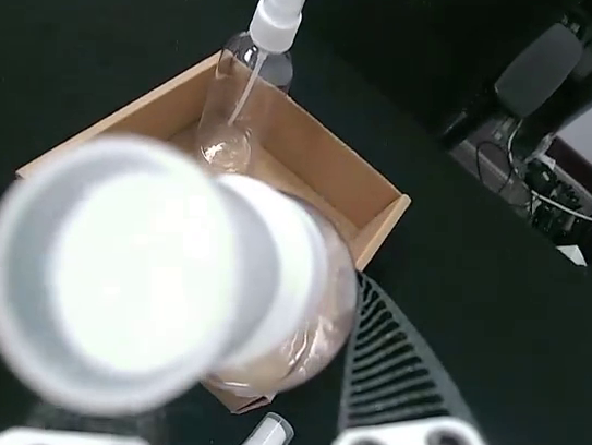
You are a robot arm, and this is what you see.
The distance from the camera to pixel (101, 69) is 320 mm.
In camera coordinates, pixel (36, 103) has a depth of 295 mm.
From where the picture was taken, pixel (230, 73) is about 266 mm away.
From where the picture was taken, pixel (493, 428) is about 301 mm away.
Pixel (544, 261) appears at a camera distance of 375 mm.
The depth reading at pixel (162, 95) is 273 mm.
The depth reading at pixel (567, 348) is 346 mm.
